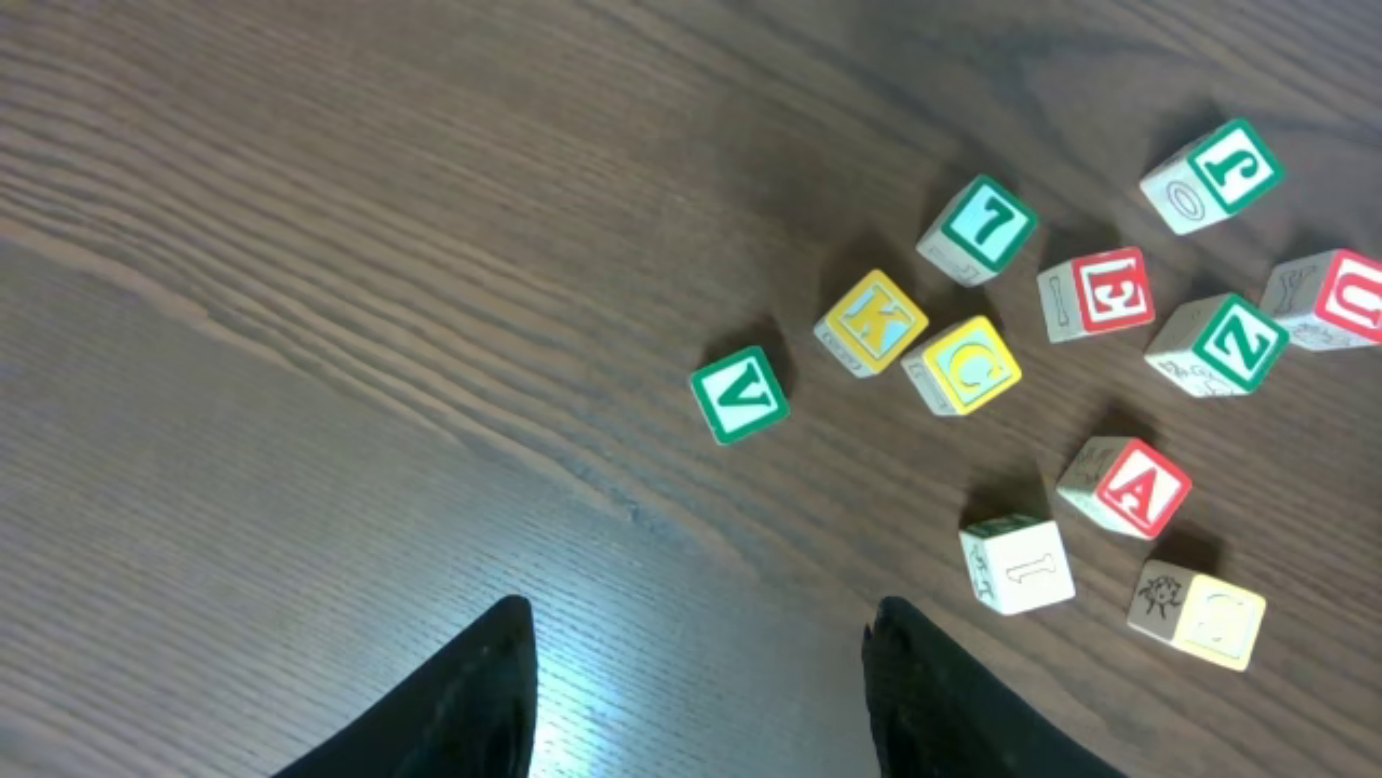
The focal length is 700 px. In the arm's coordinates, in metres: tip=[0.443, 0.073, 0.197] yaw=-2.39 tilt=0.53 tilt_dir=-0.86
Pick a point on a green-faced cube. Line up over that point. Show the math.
Green-faced cube: pixel (1216, 349)
Spot straight below the gripper: (680, 506)
Gap right in the picture ≈ 0.209 m
Gap up in the picture ≈ 0.066 m
Picture right, in the arm's axes = (cos(yaw), sin(yaw)) = (cos(-2.39), sin(-2.39)) = (-0.731, -0.683)
Picture up, in the arm's axes = (-sin(yaw), cos(yaw)) = (0.683, -0.731)
Move = gap right × picture right + gap up × picture up = 0.209 × (-0.731, -0.683) + 0.066 × (0.683, -0.731) = (-0.108, -0.191) m
Goal = tip + move = (0.443, 0.073) + (-0.108, -0.191) = (0.335, -0.118) m
Length of the move = √((-0.108)² + (-0.191)²) = 0.219 m
Lined up before moving (within 0.02 m)? 0.219 ≥ 0.02, so no
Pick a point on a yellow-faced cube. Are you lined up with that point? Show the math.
Yellow-faced cube: pixel (871, 325)
Spot straight below the gripper: (680, 506)
Gap right in the picture ≈ 0.073 m
Gap up in the picture ≈ 0.073 m
Picture right, in the arm's axes = (cos(yaw), sin(yaw)) = (cos(-2.39), sin(-2.39)) = (-0.731, -0.683)
Picture up, in the arm's axes = (-sin(yaw), cos(yaw)) = (0.683, -0.731)
Move = gap right × picture right + gap up × picture up = 0.073 × (-0.731, -0.683) + 0.073 × (0.683, -0.731) = (-0.004, -0.103) m
Goal = tip + move = (0.443, 0.073) + (-0.004, -0.103) = (0.439, -0.030) m
Length of the move = √((-0.004)² + (-0.103)²) = 0.103 m
Lined up (within 0.02 m)? 0.103 ≥ 0.02, so no
